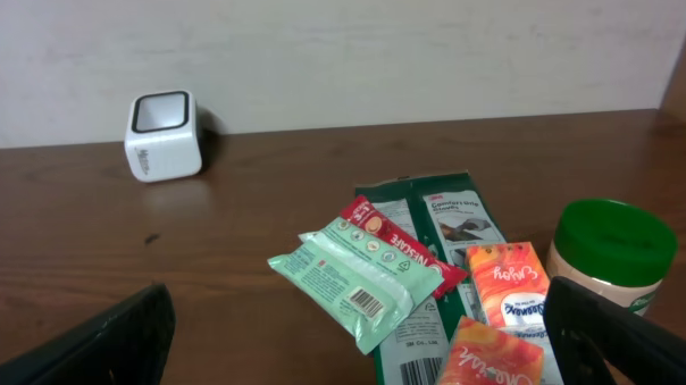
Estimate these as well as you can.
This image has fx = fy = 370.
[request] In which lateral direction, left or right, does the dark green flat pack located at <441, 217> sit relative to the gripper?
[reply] Right.
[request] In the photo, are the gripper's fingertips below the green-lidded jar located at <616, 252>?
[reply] Yes.
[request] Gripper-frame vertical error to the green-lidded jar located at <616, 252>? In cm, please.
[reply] Down 7.0 cm.
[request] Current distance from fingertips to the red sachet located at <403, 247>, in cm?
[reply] About 24.2 cm.
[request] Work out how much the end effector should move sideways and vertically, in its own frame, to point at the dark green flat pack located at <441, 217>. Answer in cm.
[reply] Right 8.8 cm, down 11.8 cm.
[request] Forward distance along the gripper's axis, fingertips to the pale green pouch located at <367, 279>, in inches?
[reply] About 6.3 in.
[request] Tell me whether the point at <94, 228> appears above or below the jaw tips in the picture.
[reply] Above.
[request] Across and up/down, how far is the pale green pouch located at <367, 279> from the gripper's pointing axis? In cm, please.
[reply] Right 1.1 cm, down 12.2 cm.
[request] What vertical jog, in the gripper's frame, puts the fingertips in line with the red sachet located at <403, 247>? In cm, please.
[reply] Down 12.2 cm.
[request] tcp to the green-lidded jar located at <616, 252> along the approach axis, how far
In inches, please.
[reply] About 4.9 in.
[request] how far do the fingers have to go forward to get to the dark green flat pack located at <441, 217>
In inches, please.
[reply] About 9.9 in.
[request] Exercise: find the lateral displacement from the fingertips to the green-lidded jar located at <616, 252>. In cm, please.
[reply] Right 16.9 cm.
